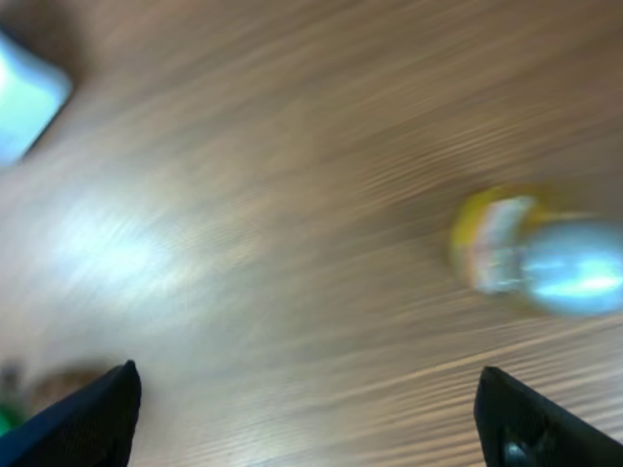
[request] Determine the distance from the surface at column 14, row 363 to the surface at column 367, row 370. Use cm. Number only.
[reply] 32.3
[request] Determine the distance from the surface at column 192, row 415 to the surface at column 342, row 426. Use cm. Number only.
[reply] 12.4
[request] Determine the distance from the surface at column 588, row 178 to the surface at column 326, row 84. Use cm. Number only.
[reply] 18.9
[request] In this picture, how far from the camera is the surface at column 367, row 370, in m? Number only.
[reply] 0.313
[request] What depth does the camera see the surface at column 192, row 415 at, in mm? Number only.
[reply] 346
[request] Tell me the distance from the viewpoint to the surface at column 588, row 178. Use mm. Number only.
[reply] 276
